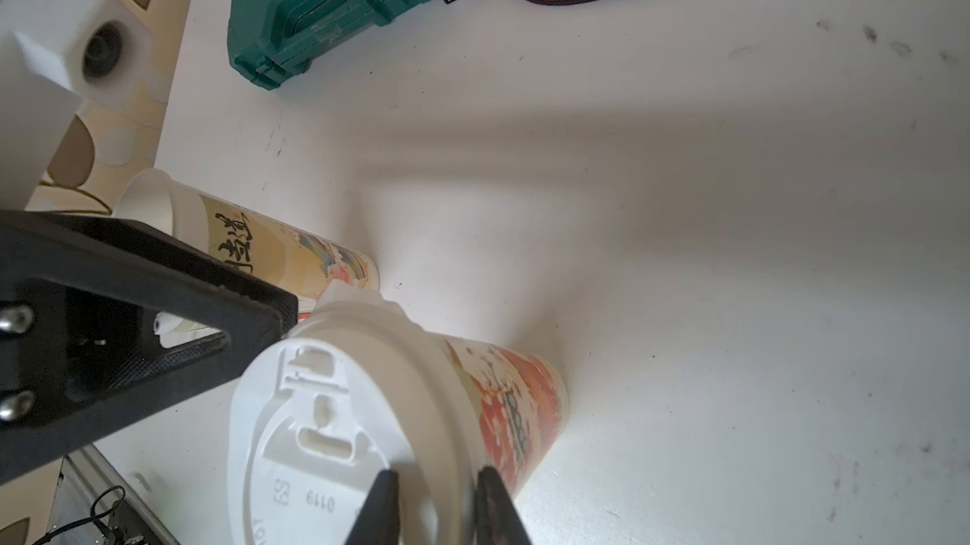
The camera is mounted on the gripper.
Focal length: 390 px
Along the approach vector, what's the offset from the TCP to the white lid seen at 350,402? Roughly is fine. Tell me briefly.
Still 19 mm.
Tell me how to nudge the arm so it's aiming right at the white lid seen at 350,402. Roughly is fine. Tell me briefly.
Just 23 mm to the left and 9 mm up.
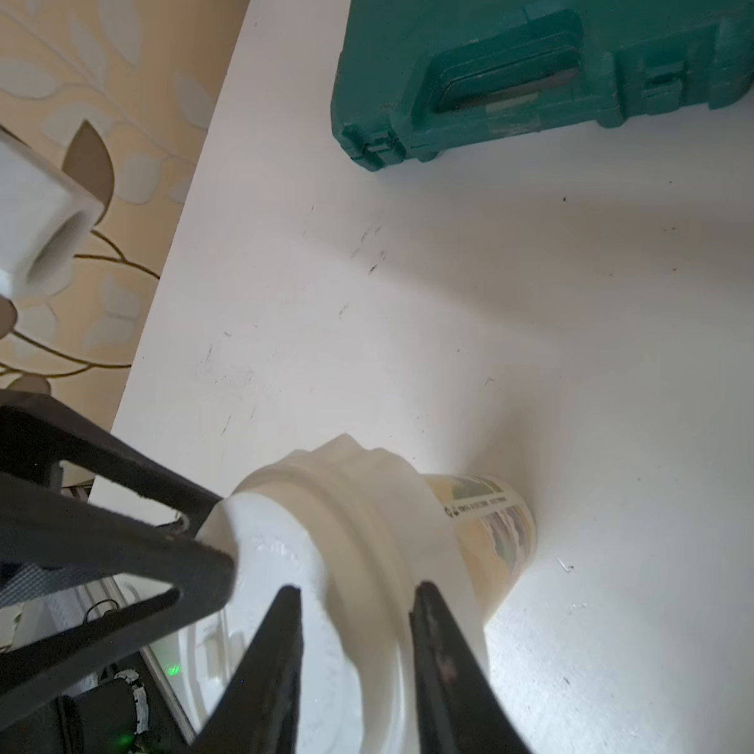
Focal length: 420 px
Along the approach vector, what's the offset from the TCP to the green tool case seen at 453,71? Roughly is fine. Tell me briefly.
Still 268 mm.
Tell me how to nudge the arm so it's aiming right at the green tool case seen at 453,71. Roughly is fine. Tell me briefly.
Just 66 mm to the right and 127 mm up.
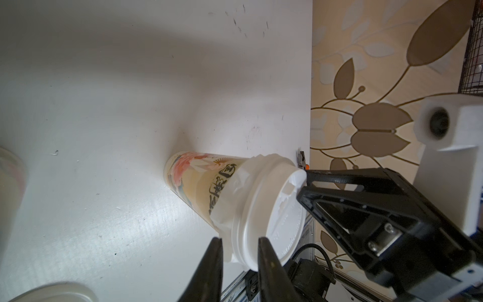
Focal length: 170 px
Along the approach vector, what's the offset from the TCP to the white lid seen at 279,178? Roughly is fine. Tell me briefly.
Still 39 mm.
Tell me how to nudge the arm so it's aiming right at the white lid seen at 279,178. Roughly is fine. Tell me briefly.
Just 28 mm to the right and 15 mm up.
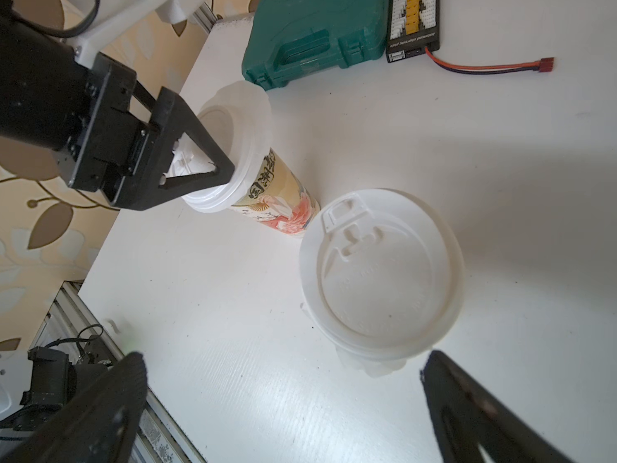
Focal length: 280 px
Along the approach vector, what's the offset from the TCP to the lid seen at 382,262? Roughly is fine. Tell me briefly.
Still 59 mm.
